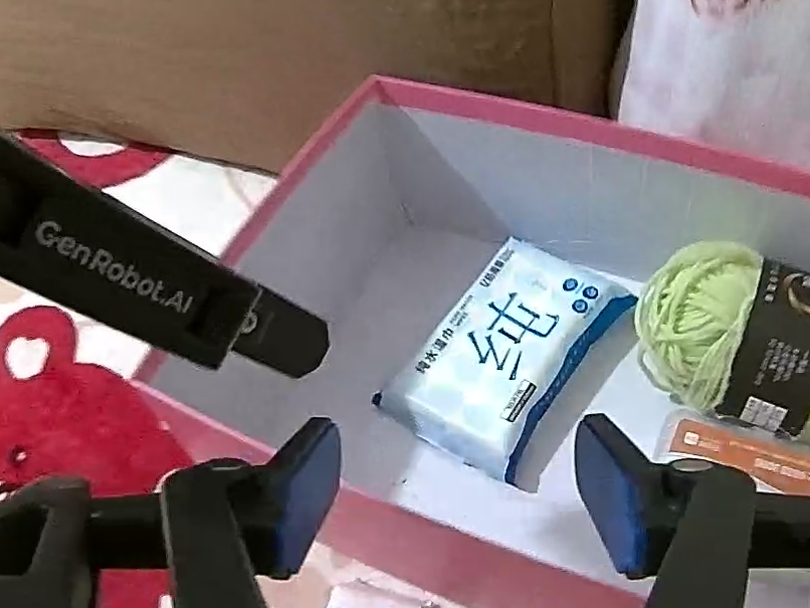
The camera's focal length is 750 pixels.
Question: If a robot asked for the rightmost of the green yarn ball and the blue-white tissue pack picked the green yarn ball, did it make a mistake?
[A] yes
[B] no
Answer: B

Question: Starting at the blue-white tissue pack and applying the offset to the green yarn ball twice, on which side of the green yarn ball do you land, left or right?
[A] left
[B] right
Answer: B

